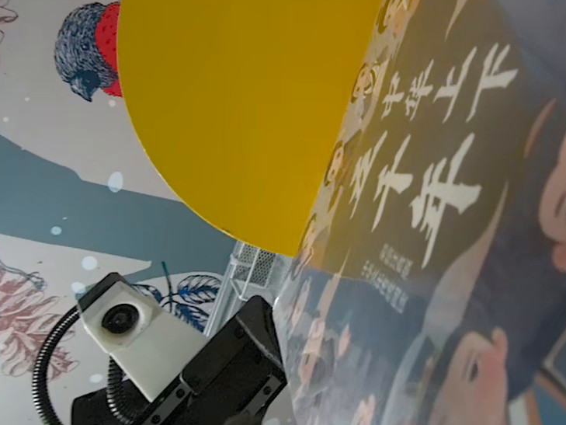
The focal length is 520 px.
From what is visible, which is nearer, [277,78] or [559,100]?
[559,100]

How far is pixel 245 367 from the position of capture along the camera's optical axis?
442 mm

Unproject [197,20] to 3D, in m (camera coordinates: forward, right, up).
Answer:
(0.275, -0.039, 0.088)

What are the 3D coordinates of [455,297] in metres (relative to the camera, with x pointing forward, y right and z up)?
(0.122, 0.040, -0.019)

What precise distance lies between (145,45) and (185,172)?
0.059 m

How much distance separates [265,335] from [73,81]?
522mm

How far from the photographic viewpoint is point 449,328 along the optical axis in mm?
121

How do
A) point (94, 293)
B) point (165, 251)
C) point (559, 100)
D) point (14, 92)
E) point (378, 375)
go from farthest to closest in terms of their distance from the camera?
point (165, 251) → point (14, 92) → point (94, 293) → point (378, 375) → point (559, 100)

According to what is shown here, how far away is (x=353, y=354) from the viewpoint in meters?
0.173

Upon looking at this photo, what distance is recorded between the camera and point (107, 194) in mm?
817

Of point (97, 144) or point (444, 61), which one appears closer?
point (444, 61)

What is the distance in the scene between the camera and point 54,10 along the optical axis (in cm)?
77.1

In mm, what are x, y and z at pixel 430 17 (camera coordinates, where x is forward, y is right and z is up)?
(192, 55, 71)

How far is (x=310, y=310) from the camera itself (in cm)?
23.5

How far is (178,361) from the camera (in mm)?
432

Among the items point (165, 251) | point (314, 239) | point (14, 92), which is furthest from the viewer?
point (165, 251)

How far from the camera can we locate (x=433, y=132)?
15.8 centimetres

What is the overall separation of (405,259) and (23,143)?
0.729 metres

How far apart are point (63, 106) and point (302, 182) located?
58.2 centimetres

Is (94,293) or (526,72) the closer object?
(526,72)

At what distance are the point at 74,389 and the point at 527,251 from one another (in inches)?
32.70

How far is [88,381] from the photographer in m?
0.851
